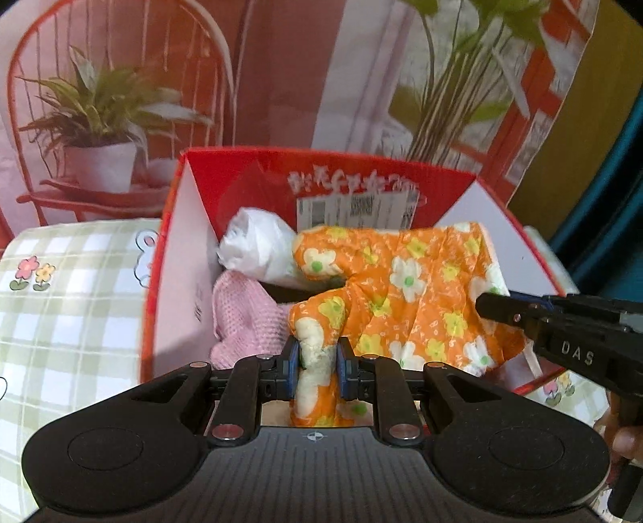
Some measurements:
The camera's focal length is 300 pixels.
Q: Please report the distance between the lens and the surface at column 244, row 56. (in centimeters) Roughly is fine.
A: Approx. 28 cm.
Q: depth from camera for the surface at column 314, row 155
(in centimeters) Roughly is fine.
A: Approx. 24 cm.
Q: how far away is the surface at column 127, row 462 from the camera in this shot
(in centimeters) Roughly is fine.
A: Approx. 4 cm.
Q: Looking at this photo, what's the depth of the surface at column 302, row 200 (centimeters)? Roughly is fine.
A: Approx. 27 cm.
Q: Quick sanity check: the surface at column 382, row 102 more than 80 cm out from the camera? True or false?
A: False.
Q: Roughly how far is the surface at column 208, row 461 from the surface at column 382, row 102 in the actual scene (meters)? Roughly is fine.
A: Approx. 0.40 m.
